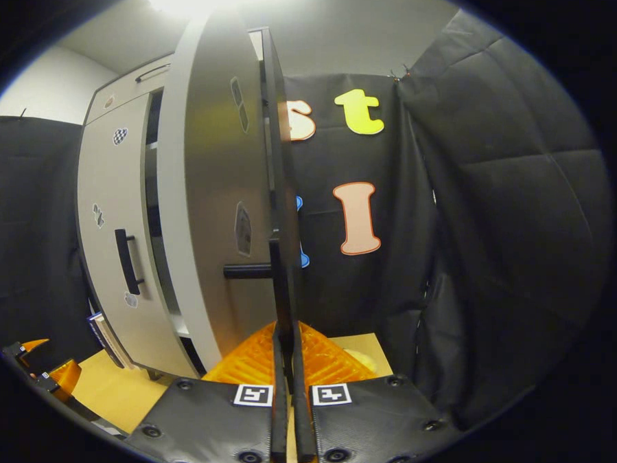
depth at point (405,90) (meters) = 0.754
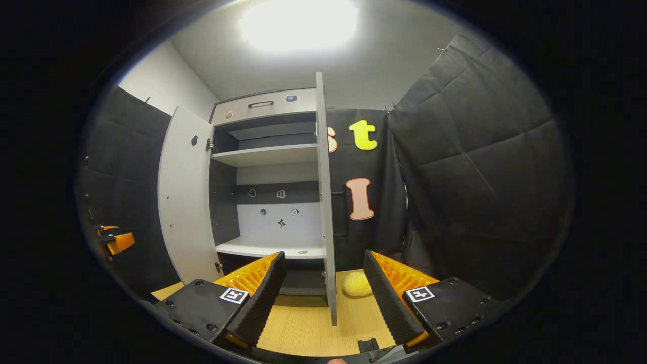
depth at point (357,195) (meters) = 1.051
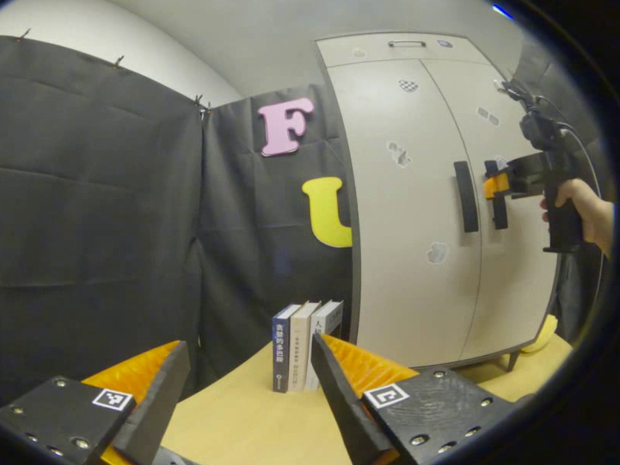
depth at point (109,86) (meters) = 0.559
